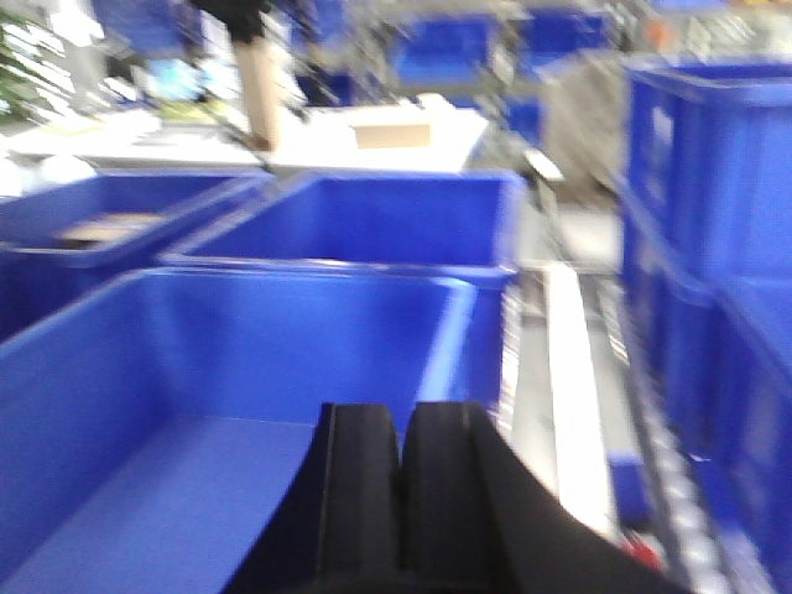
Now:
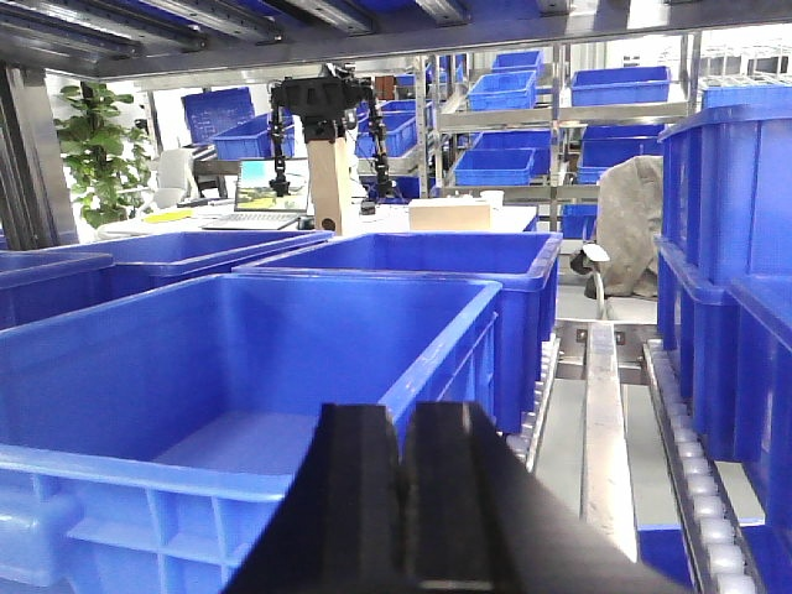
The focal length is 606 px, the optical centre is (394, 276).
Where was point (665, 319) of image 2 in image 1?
[627, 270]
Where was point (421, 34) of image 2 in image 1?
out of view
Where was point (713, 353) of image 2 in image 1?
[693, 349]
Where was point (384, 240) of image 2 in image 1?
[330, 187]
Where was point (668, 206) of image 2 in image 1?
[637, 153]
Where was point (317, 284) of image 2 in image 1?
[261, 281]
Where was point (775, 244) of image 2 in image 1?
[768, 238]
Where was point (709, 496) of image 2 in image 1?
[688, 504]
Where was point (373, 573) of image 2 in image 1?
on the gripper
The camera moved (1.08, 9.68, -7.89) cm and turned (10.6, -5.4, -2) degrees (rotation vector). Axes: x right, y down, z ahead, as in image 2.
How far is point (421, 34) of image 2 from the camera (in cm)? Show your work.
In image 1: out of view, so can't triangulate
Depth by eye ~ 91.6 cm
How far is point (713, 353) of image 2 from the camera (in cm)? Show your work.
In image 1: (693, 349)
Lens distortion: small
Corrected for the turn = (693, 349) rotated by (-10.6, 5.4, 2) degrees = (778, 487)
Shift in y = 487 - 353 = 134 px
Pixels from centre = 487 - 276 = 211 px
Depth = (focal length * move down - pixels from centre * move ahead) / shift = (606 * 9.68 - 211 * (-7.89)) / 134 = (5866.08 - (-1664.79)) / 134 = 7530.87 / 134 = 56.2 cm
